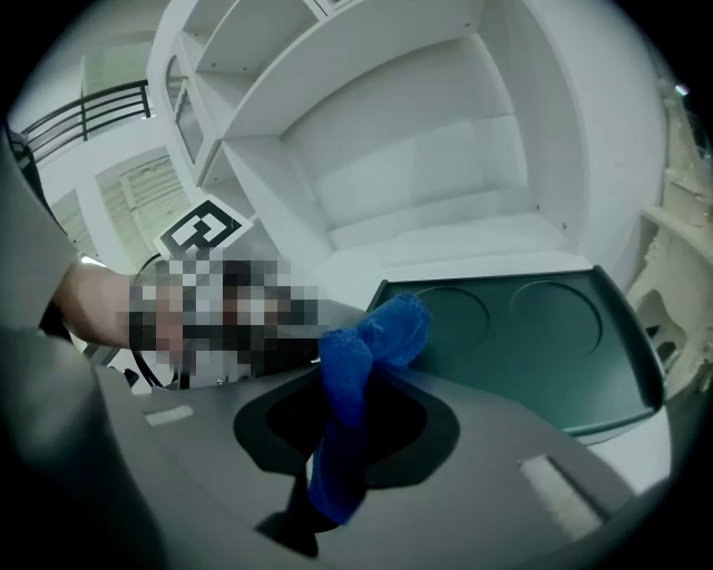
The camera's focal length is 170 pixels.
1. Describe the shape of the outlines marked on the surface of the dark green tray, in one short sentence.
The outlines on the tray are circular.
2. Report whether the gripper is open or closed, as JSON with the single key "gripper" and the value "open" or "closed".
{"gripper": "closed"}
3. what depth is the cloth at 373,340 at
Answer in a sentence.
Along the camera's viewing axis, the cloth at 373,340 is 96 millimeters out.
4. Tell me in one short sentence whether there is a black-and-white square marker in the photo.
Yes, there is a black-and-white square marker on the left.
